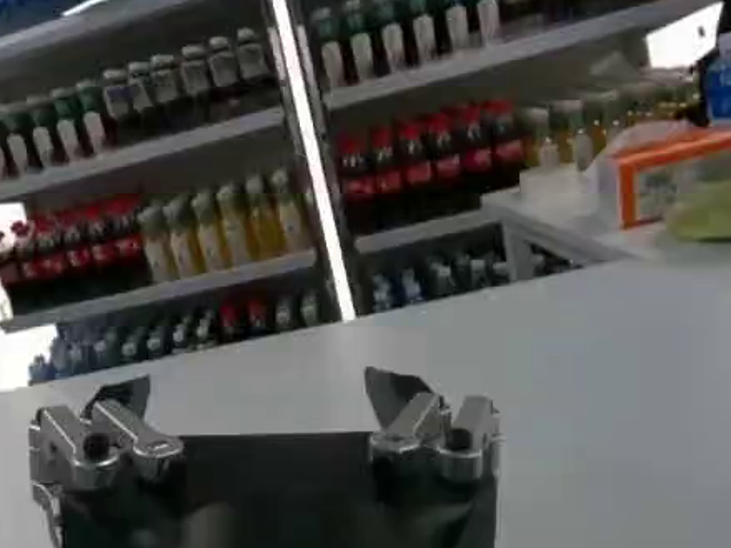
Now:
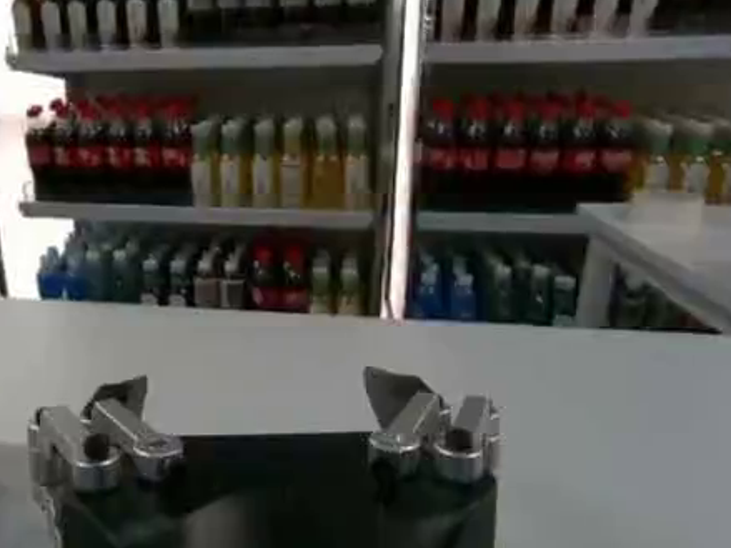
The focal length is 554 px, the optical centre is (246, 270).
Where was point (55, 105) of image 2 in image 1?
[16, 227]
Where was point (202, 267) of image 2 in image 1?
[177, 338]
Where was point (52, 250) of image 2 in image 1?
[39, 359]
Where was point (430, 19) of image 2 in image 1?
[314, 75]
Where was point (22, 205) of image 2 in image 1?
[2, 323]
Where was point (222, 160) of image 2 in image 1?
[171, 237]
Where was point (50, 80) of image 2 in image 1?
[9, 207]
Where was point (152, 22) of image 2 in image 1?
[82, 136]
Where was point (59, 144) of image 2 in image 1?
[24, 260]
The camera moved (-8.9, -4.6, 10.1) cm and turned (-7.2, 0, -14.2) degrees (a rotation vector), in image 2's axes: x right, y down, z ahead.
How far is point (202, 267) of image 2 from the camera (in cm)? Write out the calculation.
Match in image 1: (177, 338)
Lens distortion: small
With the camera's turn undone = (177, 338) rotated by (7.2, 0, 14.2) degrees = (171, 250)
Shift in x = 171 - 202 = -31 px
Pixels from centre = 171 - 246 = -75 px
Depth = (focal length × move right - pixels from centre × move ahead) / shift = (554 × (-8.9) - (-75) × 10.1) / (-31) = (-4930.6 - (-757.5)) / (-31) = -4173.1 / (-31) = 134.6 cm
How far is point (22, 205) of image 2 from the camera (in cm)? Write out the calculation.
Match in image 1: (2, 323)
Lens distortion: small
With the camera's turn undone = (2, 323) rotated by (7.2, 0, 14.2) degrees = (4, 192)
Shift in x = 4 - 22 = -18 px
Pixels from centre = 4 - 246 = -242 px
Depth = (focal length × move right - pixels from centre × move ahead) / shift = (554 × (-8.9) - (-242) × 10.1) / (-18) = (-4930.6 - (-2444.2)) / (-18) = -2486.4 / (-18) = 138.1 cm
